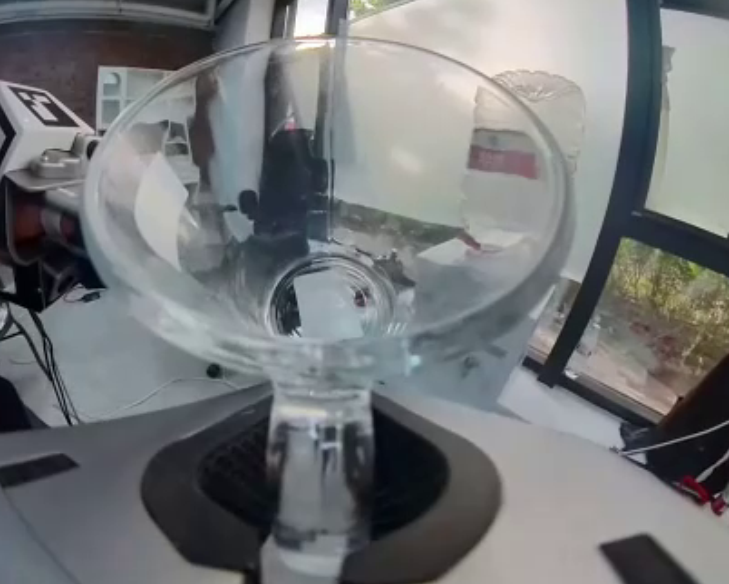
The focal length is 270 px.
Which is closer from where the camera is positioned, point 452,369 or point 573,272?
point 452,369

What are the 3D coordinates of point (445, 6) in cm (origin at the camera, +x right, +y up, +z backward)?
(45.0, 137.9, -89.5)

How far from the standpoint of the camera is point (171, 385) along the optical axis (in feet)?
3.695

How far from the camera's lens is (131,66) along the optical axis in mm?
1581

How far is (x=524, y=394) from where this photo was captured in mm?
980

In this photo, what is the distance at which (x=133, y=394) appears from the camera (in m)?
1.015

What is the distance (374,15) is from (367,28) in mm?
93

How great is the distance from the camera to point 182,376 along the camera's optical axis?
3.925 ft

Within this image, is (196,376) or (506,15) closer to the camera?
(506,15)

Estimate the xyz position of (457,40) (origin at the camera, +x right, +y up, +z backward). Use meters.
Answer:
(0.483, 1.162, -0.945)

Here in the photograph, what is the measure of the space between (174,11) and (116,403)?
339.2 centimetres

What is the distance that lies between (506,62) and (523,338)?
1.132m

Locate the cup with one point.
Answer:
(329, 211)

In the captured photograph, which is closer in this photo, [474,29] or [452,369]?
[452,369]

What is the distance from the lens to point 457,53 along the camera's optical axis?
97.3cm

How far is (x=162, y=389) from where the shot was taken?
109.3 cm

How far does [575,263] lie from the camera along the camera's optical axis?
0.906 meters

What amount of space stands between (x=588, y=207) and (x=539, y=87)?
2.009 ft
